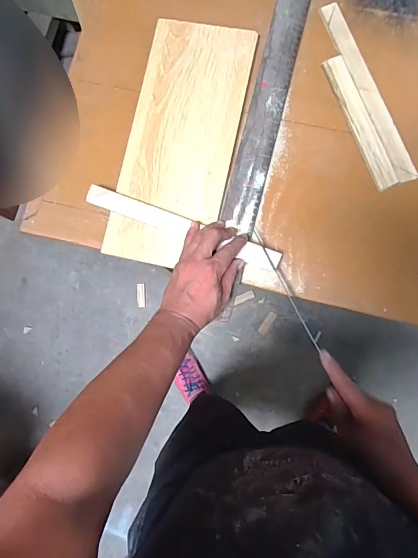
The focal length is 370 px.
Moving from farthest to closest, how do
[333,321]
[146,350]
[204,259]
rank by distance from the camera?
[333,321]
[204,259]
[146,350]

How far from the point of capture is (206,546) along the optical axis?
0.240m

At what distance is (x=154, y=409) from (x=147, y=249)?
247mm

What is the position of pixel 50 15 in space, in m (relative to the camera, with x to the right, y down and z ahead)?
(-0.558, -0.924, 1.303)

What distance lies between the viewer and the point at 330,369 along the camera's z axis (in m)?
0.463

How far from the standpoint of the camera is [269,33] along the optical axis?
54.9 cm

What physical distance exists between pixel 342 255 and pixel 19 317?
124.5cm

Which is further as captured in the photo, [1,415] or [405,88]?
[1,415]

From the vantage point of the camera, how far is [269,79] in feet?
1.769

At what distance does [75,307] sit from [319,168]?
108.3 centimetres

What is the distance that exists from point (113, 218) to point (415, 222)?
1.399 feet

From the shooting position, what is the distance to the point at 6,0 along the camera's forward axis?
1.188 metres

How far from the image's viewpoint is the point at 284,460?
13.65 inches

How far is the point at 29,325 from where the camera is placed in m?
1.370

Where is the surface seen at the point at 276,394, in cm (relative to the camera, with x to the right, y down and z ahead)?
(23.1, 39.5, 127.5)

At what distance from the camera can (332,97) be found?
1.775ft

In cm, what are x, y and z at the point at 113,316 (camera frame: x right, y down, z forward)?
(-35.9, 14.1, 138.8)

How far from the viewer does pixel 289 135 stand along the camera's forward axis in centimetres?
54.8

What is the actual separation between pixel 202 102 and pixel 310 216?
0.233 m

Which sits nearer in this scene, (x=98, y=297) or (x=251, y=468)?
(x=251, y=468)

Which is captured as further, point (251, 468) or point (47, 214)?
point (47, 214)

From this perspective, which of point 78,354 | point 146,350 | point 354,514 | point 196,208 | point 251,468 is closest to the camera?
point 354,514

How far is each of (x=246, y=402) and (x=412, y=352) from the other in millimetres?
589
